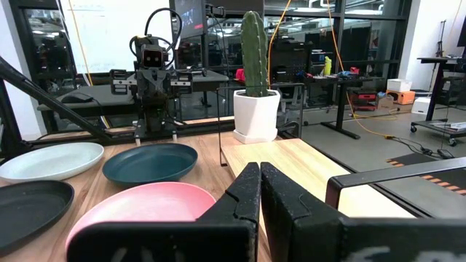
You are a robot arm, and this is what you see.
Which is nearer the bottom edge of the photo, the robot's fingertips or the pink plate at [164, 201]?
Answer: the pink plate at [164, 201]
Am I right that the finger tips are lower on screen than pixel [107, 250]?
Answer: no
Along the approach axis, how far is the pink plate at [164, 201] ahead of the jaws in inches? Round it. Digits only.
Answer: 10
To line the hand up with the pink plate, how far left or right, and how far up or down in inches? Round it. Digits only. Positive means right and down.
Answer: (-6, 8)
